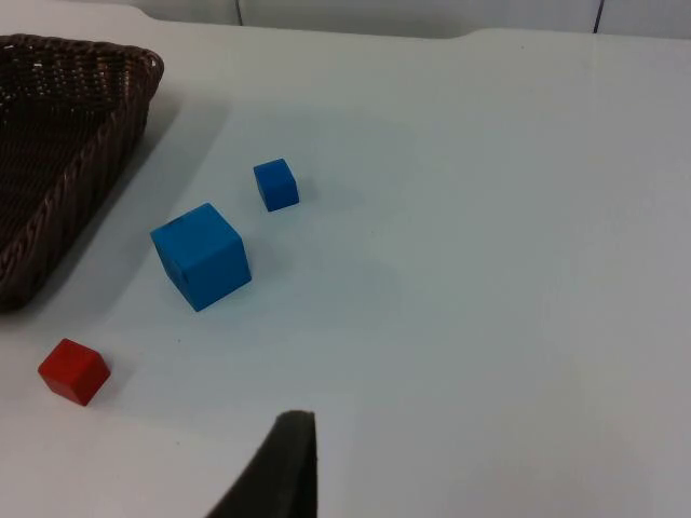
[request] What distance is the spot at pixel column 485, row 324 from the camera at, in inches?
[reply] 18.6 in
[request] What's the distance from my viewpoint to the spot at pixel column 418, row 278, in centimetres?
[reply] 50.3 cm
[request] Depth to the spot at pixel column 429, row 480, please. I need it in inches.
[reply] 15.8 in
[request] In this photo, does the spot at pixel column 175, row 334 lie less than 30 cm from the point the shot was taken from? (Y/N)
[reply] N
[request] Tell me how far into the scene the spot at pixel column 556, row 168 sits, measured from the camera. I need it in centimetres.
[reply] 57.5 cm
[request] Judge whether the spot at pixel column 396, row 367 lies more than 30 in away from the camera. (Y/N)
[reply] N
